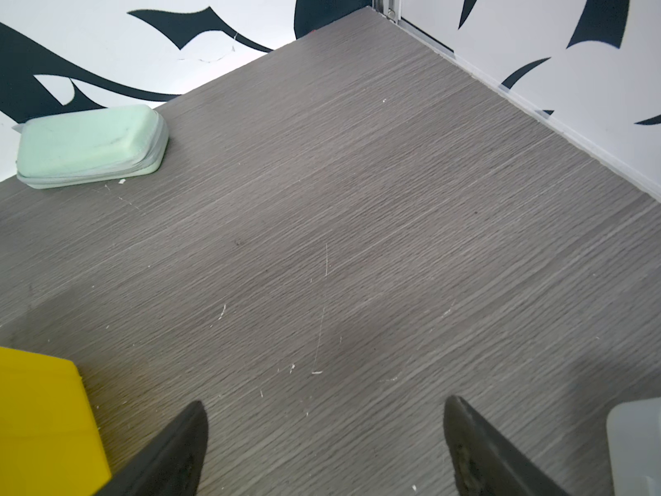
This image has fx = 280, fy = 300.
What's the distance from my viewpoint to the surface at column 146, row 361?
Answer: about 209 mm
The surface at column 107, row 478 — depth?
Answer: about 169 mm
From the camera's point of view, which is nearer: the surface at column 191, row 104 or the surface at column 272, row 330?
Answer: the surface at column 272, row 330
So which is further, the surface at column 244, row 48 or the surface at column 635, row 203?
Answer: the surface at column 244, row 48
